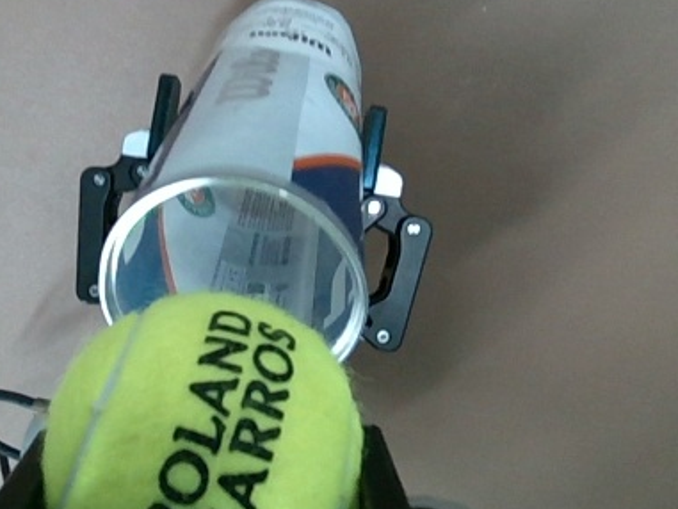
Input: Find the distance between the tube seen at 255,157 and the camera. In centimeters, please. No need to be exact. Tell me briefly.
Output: Maybe 19 centimeters.
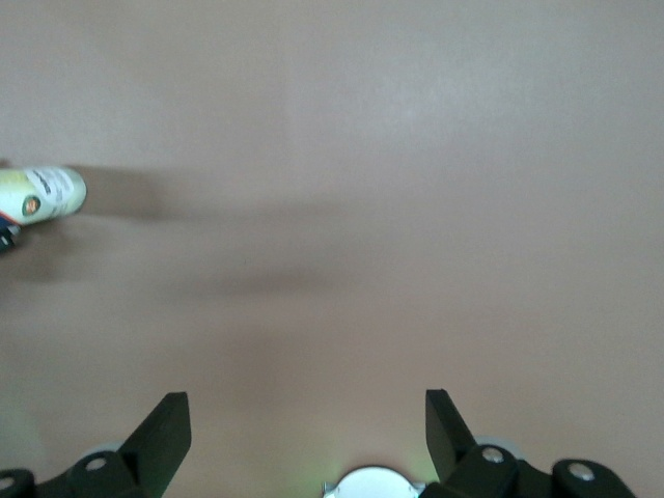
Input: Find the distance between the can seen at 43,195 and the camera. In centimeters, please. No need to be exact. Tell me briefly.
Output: Maybe 51 centimeters.
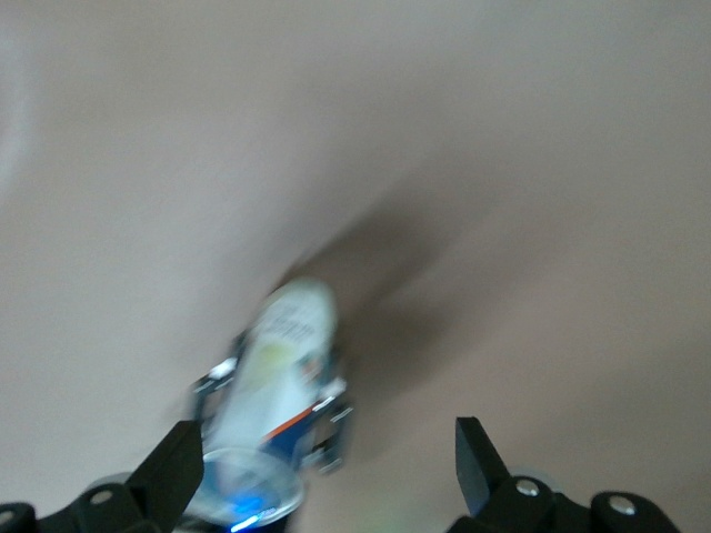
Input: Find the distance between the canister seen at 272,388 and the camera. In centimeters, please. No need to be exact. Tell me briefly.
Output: Maybe 32 centimeters.
